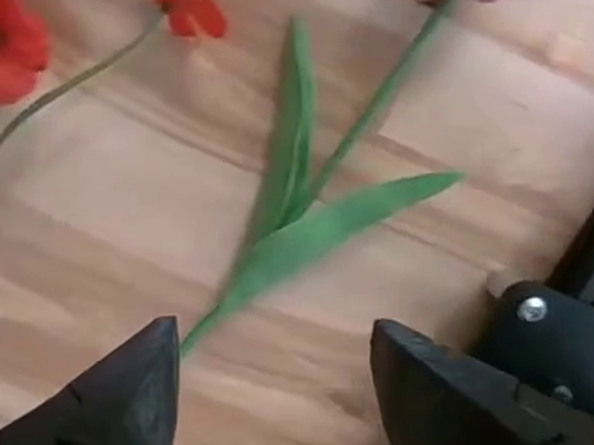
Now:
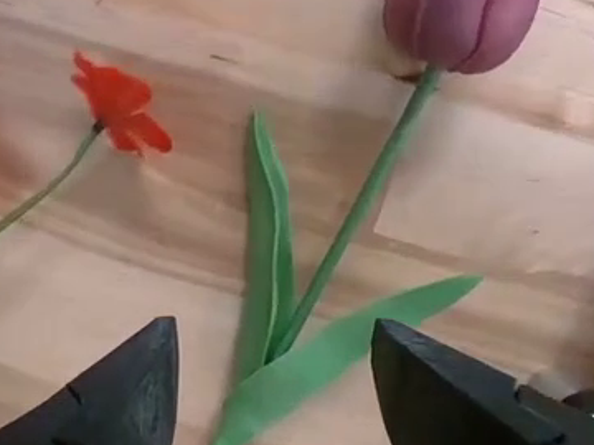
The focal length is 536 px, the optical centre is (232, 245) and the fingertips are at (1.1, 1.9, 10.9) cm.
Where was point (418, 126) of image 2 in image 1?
[430, 46]
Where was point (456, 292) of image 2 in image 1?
[442, 184]
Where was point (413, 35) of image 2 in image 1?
out of view
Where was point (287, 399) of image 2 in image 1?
[292, 261]
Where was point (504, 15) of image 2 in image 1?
out of view
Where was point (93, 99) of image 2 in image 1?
out of view
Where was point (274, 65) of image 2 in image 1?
out of view
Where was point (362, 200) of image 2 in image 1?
[373, 104]
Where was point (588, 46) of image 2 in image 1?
out of view
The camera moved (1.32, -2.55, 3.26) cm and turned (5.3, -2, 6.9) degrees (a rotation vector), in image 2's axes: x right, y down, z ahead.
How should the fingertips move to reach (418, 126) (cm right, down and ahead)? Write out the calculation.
Same point in image 1: (430, 46)
Lens distortion: small
Corrected for the turn = (430, 46) rotated by (-5.3, 2, -6.9) degrees = (423, 76)
Disparity in y = 76 − 126 = -50 px
Pixels from centre = 76 − 245 = -169 px
Depth = (focal length × move down − pixels from centre × move ahead) ÷ disparity = (536 × (-2.55) − (-169) × 3.26) ÷ (-50) = (-1366.8 − (-550.94)) ÷ (-50) = -815.86 ÷ (-50) = 16.3 cm
Right of the camera = (x − centre x) × depth ÷ focal length = (418 − 232) × 16.3 ÷ 536 = 5.7 cm
Down from the camera = (y − centre y) × depth ÷ focal length = (126 − 245) × 16.3 ÷ 536 = -3.6 cm
Offset = (right, down, depth) − fingertips = (5.7, -3.6, 16.3) − (1.1, 1.9, 10.9) = (4.6, -5.5, 5.4) cm
Between the fingers? no
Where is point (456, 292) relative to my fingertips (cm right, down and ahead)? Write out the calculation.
Same point in image 1: (442, 184)
Lens distortion: small
Corrected for the turn = (442, 184) rotated by (-5.3, 2, -6.9) degrees = (456, 207)
Disparity in y = 207 − 292 = -85 px
Pixels from centre = 207 − 245 = -38 px
Depth = (focal length × move down − pixels from centre × move ahead) ÷ disparity = (536 × (-2.55) − (-38) × 3.26) ÷ (-85) = (-1366.8 − (-123.88)) ÷ (-85) = -1242.92 ÷ (-85) = 14.6 cm
Right of the camera = (x − centre x) × depth ÷ focal length = (456 − 232) × 14.6 ÷ 536 = 6.1 cm
Down from the camera = (y − centre y) × depth ÷ focal length = (292 − 245) × 14.6 ÷ 536 = 1.3 cm
Offset = (right, down, depth) − fingertips = (6.1, 1.3, 14.6) − (1.1, 1.9, 10.9) = (5.0, -0.6, 3.7) cm
Between the fingers? no
